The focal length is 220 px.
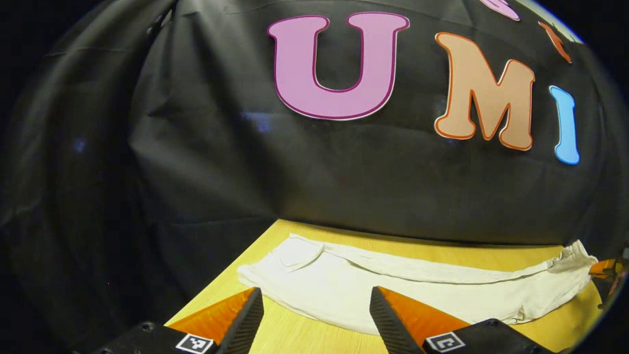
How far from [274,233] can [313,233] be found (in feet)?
0.340

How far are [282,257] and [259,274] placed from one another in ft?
0.245

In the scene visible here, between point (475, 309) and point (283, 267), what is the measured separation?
40.2 centimetres

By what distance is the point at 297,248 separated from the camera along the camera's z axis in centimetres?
48.6

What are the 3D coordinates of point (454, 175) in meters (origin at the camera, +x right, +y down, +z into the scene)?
(0.316, -0.011, 0.423)

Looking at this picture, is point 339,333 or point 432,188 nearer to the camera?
point 339,333

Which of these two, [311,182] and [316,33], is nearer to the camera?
[316,33]

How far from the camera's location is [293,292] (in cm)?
34.8

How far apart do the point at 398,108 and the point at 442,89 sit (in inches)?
4.47

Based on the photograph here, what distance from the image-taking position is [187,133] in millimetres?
514

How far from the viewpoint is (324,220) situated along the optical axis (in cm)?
56.6

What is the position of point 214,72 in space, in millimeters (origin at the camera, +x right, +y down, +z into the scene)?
(-250, -306, 454)

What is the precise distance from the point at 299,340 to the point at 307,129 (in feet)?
1.515

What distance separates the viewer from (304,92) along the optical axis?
1.460 ft

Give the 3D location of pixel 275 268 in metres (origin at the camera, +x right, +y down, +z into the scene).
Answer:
(-0.084, 0.218, 0.419)

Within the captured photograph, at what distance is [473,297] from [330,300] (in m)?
0.279

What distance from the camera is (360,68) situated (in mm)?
393

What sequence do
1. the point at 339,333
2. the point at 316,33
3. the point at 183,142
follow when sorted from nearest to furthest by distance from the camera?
the point at 339,333, the point at 316,33, the point at 183,142

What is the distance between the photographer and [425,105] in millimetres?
390

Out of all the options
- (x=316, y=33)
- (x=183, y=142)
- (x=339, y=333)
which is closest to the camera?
(x=339, y=333)

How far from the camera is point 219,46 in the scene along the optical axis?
0.424 m

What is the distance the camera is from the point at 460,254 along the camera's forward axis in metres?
0.427

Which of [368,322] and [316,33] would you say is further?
[316,33]
